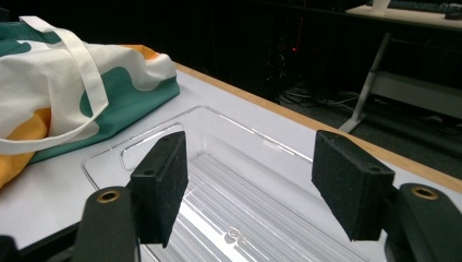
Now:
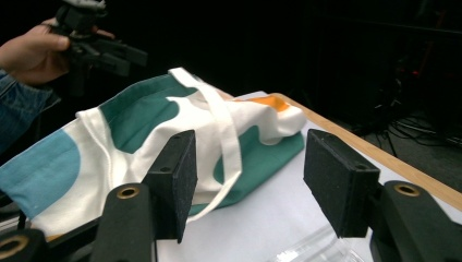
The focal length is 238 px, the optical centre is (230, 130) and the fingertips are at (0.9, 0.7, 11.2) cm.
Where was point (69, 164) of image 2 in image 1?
out of view
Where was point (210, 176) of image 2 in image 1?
[77, 110]
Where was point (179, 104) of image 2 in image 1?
[31, 44]
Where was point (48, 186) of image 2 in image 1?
out of view
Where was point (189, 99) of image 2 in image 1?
[44, 43]
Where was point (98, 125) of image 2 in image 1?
out of view
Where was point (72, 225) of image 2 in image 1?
out of view
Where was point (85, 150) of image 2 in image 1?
out of view
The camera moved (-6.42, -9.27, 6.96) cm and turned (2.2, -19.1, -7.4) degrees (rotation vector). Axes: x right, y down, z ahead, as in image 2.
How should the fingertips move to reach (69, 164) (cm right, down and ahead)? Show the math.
Match in image 1: out of view, so can't triangulate
Depth: about 25.0 cm
Right of the camera: about -17.2 cm
Down from the camera: about 3.6 cm
From the fingertips = (right, down, depth) - fingertips = (-17.2, 3.6, 25.0) - (0.9, 0.7, 11.2) = (-18.1, 2.9, 13.8) cm
Between the fingers? no
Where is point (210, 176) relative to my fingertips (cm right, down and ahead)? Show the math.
Match in image 1: (77, 110)
Lens distortion: small
Without the rotation = (77, 110) rotated by (-2.2, 19.1, 7.4) degrees = (175, 109)
Shift in y = 109 - 176 = -67 px
Pixels from centre = 109 - 130 = -21 px
Depth = (focal length * move down - pixels from centre * move ahead) / shift = (238 * (-9.27) - (-21) * 6.96) / (-67) = (-2206.26 - (-146.16)) / (-67) = -2060.1 / (-67) = 30.7 cm
Right of the camera = (x - centre x) * depth / focal length = (210 - 230) * 30.7 / 238 = -2.6 cm
Down from the camera = (y - centre y) * depth / focal length = (176 - 130) * 30.7 / 238 = 5.9 cm
From the fingertips = (right, down, depth) - fingertips = (-2.6, 5.9, 30.7) - (0.9, 0.7, 11.2) = (-3.5, 5.2, 19.5) cm
Between the fingers? no
